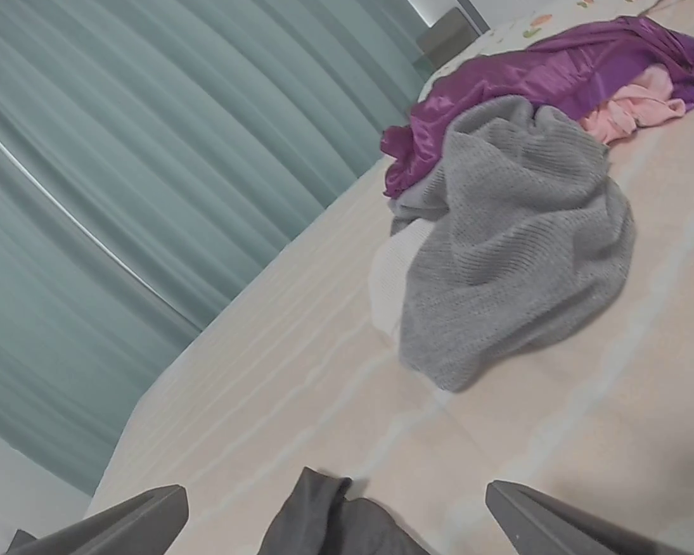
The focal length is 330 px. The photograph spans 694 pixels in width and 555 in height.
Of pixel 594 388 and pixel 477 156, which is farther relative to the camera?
pixel 477 156

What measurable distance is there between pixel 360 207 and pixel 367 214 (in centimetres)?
10.1

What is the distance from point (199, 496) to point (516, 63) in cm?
57.0

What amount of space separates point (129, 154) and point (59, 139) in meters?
0.35

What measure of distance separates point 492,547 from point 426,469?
6.1 cm

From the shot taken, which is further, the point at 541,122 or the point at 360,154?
the point at 360,154

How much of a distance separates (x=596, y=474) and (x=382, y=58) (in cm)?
158.1

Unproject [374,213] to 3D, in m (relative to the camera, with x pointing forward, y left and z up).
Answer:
(0.624, -0.053, 0.121)

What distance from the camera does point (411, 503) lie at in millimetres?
154

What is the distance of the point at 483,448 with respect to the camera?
0.501 ft

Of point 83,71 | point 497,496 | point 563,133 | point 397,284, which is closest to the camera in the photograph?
point 497,496

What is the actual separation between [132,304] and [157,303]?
4.81 inches

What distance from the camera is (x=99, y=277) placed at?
4.134 feet

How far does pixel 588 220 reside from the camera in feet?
0.49

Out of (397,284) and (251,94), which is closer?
(397,284)

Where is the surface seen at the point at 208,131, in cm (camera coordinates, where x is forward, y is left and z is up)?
(122.4, 54.7, 60.2)

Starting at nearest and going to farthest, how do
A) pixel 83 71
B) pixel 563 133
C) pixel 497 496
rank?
pixel 497 496 → pixel 563 133 → pixel 83 71

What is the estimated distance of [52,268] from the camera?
1.19m

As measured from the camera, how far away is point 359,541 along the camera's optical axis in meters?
0.14

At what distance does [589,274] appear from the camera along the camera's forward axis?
0.492ft

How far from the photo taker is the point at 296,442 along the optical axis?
0.867ft

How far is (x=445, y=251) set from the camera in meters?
0.22

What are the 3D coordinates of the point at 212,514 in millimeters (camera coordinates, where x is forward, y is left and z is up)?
(260, 136, -234)
